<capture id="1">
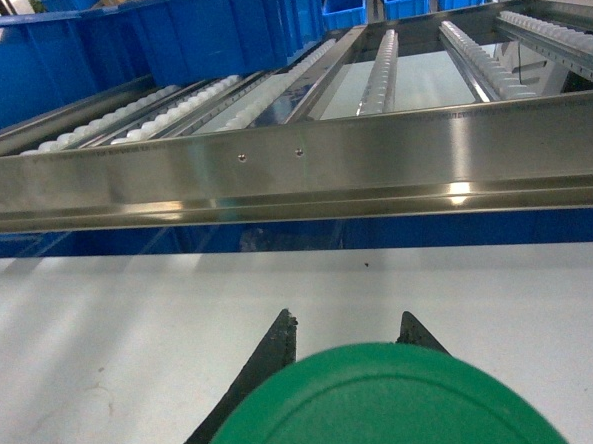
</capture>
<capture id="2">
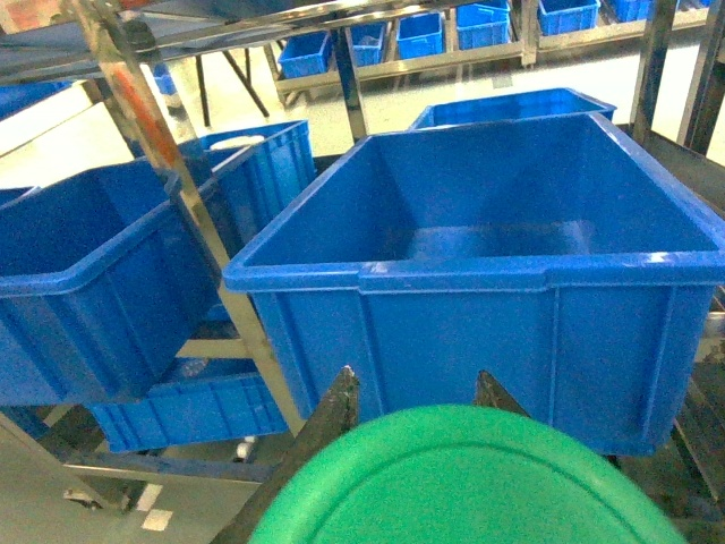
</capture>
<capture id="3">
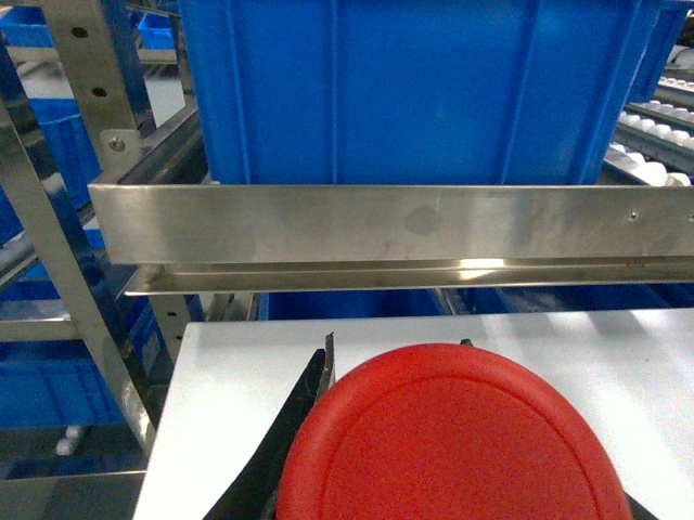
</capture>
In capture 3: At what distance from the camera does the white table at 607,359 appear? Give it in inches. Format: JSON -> {"value_in": 17.3}
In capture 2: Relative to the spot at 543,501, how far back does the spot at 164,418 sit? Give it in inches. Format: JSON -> {"value_in": 34.2}
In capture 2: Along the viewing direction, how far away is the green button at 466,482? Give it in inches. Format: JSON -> {"value_in": 2.7}
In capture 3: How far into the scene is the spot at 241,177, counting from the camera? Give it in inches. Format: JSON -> {"value_in": 13.1}
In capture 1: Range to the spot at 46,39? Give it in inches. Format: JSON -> {"value_in": 29.8}
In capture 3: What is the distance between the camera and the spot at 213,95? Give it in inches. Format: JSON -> {"value_in": 11.8}
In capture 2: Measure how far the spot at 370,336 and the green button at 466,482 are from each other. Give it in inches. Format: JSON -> {"value_in": 11.0}
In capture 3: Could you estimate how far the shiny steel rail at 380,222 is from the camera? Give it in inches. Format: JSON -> {"value_in": 13.5}
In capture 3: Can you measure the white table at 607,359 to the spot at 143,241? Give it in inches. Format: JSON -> {"value_in": 17.6}
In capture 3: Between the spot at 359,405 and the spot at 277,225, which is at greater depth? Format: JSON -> {"value": "spot at 277,225"}
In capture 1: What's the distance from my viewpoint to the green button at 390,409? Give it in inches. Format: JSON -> {"value_in": 2.5}
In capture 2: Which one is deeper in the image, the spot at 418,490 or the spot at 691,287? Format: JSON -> {"value": "spot at 691,287"}
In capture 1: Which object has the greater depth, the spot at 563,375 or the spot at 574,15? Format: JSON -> {"value": "spot at 574,15"}
